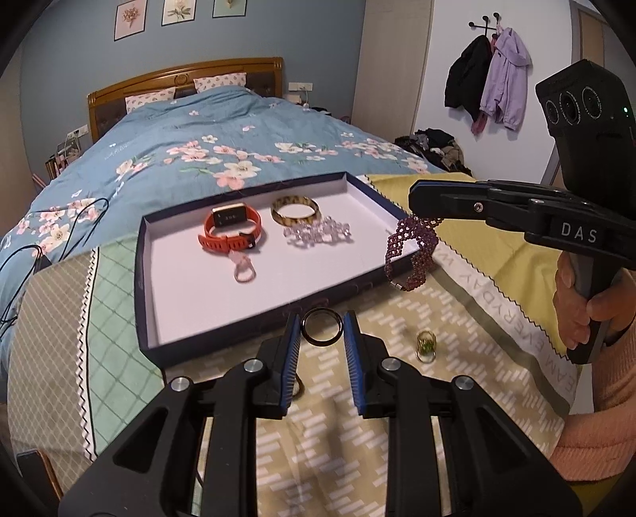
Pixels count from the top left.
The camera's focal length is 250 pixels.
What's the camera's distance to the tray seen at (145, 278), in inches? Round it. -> The depth is 8 inches.
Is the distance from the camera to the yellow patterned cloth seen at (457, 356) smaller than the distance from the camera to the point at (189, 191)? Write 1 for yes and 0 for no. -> 1
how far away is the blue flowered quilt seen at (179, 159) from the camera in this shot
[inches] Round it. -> Maybe 21 inches.
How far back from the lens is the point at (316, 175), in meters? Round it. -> Roughly 0.34 meters.
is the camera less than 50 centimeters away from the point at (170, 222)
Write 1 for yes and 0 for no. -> 1
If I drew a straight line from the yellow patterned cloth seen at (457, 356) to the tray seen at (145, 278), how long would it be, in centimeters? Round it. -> approx 30 centimeters
